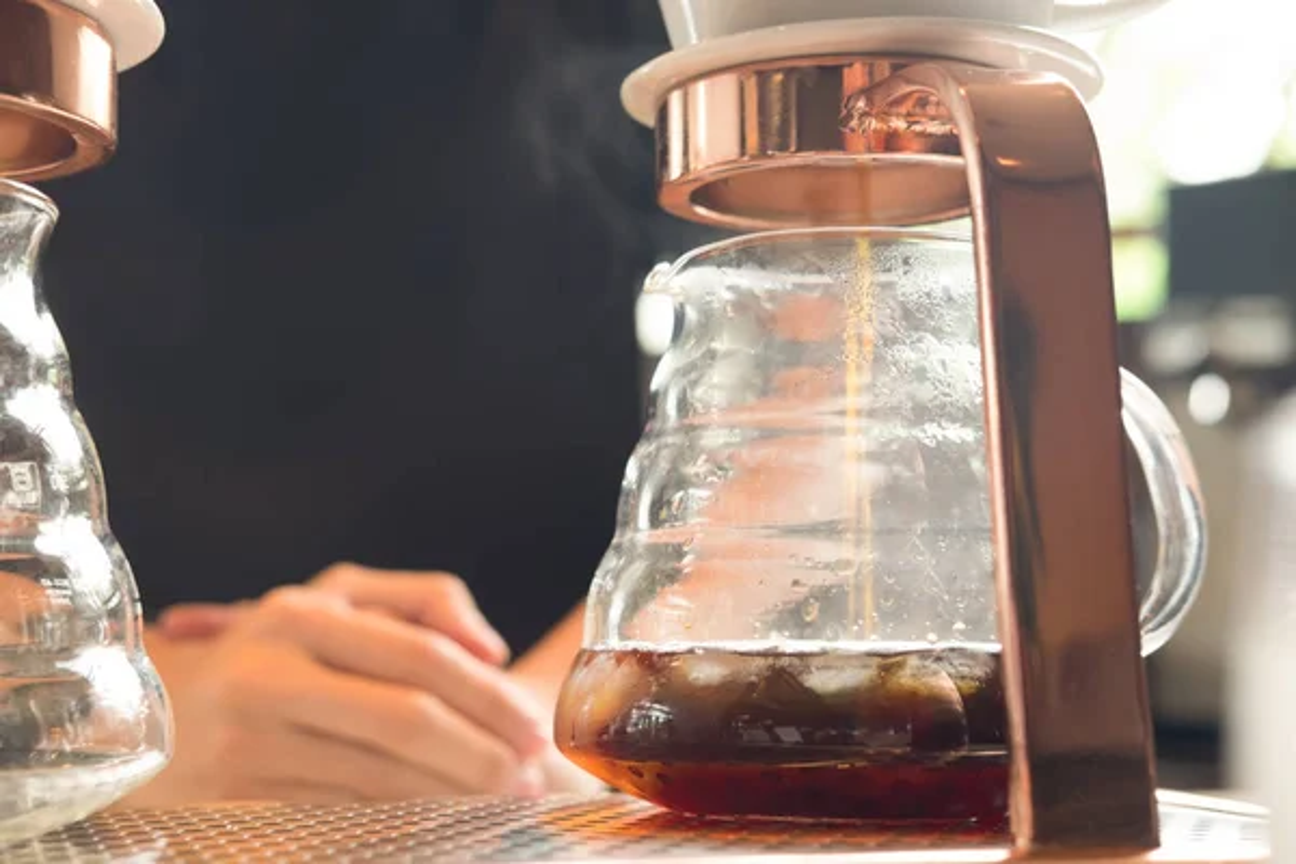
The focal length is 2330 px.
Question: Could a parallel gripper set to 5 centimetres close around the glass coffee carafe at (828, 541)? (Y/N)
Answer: N.

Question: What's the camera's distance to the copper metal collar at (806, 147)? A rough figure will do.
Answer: Around 48 centimetres.

